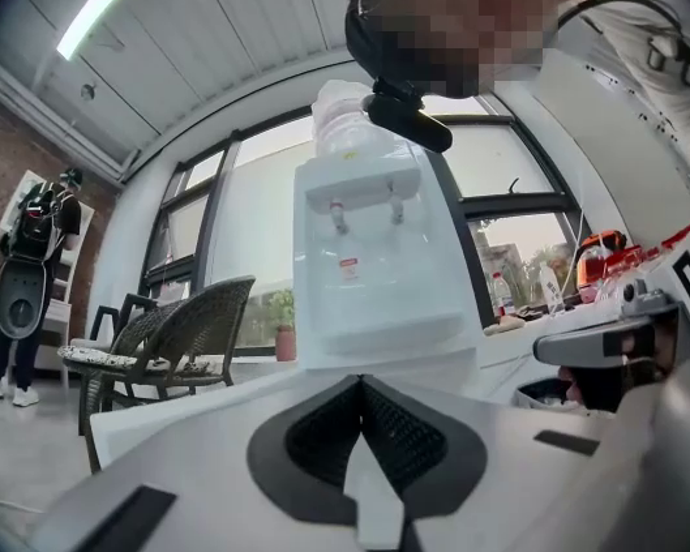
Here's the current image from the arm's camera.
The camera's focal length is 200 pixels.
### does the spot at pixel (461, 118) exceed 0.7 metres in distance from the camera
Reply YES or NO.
YES

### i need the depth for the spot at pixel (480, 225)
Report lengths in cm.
97.4 centimetres, roughly.

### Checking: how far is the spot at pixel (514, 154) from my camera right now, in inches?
It's roughly 39.1 inches from the lens.

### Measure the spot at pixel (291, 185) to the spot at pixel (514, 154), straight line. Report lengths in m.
It's about 1.641 metres.

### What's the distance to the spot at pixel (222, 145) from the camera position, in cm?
Estimated at 180.6 centimetres.

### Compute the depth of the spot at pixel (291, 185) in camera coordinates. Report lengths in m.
Close to 1.350 metres.

